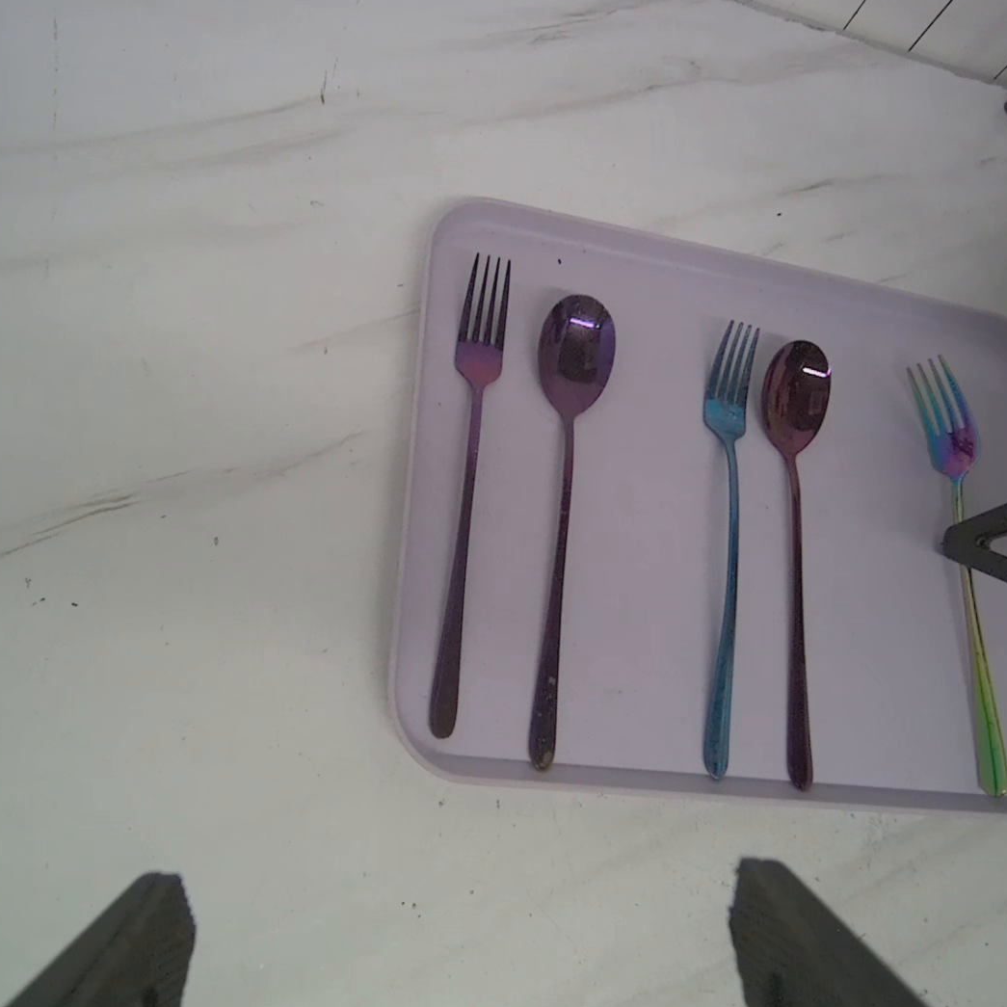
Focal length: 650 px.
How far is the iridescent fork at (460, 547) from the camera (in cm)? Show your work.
Actual size ~ 22.3 cm
Opposite edges: (444, 737), (487, 256)
Size in pixels = sqrt((487 - 444)**2 + (737 - 256)**2) = 483 px
Distance from the camera = focal length * actual size / size in pixels = 650 * 22.3 / 483 = 30.0 cm
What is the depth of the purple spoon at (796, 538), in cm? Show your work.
Actual size ~ 20.9 cm
Opposite edges: (796, 340), (796, 787)
Size in pixels = 787 - 340 = 447 px
Distance from the camera = focal length * actual size / size in pixels = 650 * 20.9 / 447 = 30.4 cm
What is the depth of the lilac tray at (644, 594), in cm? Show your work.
Actual size ~ 27.5 cm
Opposite edges: (755, 797), (791, 267)
Size in pixels = sqrt((791 - 755)**2 + (797 - 267)**2) = 531 px
Distance from the camera = focal length * actual size / size in pixels = 650 * 27.5 / 531 = 33.7 cm
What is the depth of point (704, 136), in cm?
39.8
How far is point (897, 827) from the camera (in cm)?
30.4
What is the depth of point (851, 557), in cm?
33.6
